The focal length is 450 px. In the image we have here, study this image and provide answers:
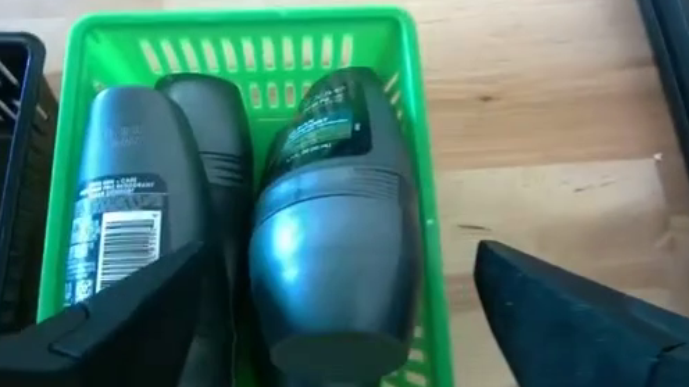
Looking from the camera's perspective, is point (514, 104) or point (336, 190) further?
point (514, 104)

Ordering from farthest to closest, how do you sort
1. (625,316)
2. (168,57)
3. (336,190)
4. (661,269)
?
(661,269)
(168,57)
(336,190)
(625,316)

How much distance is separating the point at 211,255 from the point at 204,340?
0.02 metres

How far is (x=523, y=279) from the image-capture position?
0.09 metres

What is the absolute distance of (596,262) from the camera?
196mm

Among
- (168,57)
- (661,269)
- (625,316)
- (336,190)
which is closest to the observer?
(625,316)

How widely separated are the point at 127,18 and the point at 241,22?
0.124 ft

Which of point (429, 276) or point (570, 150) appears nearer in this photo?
point (429, 276)

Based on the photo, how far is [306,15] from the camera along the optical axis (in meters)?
0.15

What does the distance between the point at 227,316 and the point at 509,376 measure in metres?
0.12

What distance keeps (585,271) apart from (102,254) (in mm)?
184

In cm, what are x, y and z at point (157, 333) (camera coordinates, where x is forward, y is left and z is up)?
(7.7, 3.3, -2.5)

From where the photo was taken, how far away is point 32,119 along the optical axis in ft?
0.45

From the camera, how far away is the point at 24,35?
0.459 feet

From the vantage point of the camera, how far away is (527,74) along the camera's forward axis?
0.704 feet

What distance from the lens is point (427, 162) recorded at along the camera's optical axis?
135mm

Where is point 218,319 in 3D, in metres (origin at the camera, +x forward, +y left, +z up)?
(0.122, 0.035, -0.035)

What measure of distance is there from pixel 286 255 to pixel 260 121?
0.10 metres

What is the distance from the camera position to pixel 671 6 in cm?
21.7

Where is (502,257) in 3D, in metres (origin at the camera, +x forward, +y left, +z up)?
(0.098, -0.033, -0.014)

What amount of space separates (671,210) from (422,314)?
14.2cm

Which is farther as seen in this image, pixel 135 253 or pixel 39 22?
pixel 39 22

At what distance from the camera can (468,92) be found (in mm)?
210
